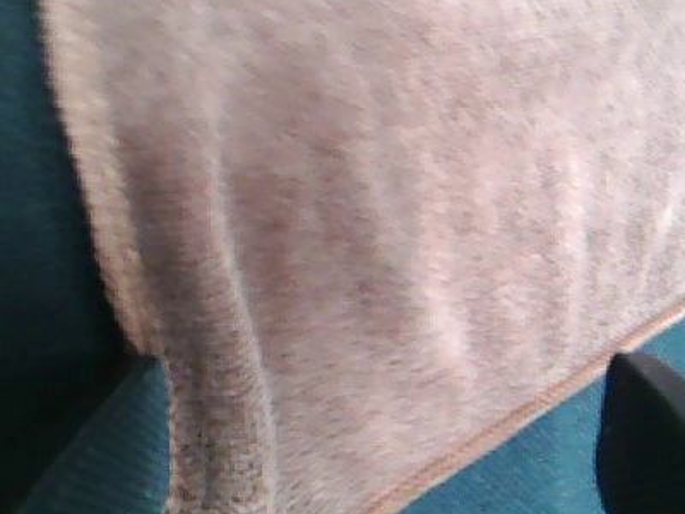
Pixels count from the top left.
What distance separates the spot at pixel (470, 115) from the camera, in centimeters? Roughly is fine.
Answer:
17
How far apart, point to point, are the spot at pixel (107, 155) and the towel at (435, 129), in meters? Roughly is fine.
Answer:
0.07
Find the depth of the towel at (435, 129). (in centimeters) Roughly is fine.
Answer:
16
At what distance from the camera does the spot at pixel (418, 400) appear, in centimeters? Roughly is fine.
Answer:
17
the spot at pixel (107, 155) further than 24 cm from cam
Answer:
no
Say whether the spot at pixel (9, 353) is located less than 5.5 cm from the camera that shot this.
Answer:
no
